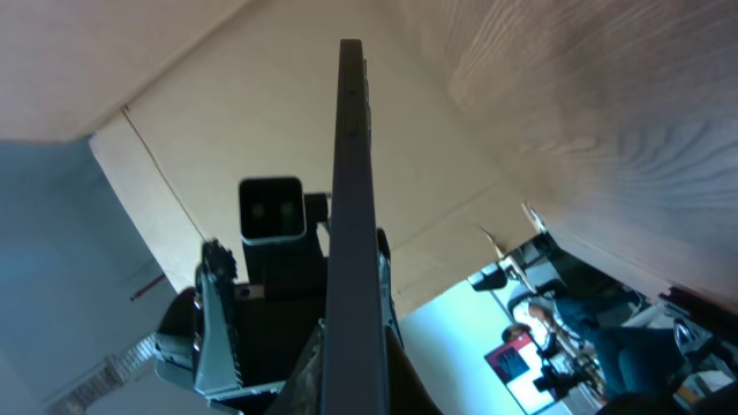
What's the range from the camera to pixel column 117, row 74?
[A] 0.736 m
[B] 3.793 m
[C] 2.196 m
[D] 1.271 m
[A]
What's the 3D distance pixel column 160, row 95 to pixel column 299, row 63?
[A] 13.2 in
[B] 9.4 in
[A]
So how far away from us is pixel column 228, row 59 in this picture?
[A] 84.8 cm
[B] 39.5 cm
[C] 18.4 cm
[A]
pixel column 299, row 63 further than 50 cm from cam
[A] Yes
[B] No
[A]
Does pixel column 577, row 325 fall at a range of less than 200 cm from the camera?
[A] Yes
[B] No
[B]
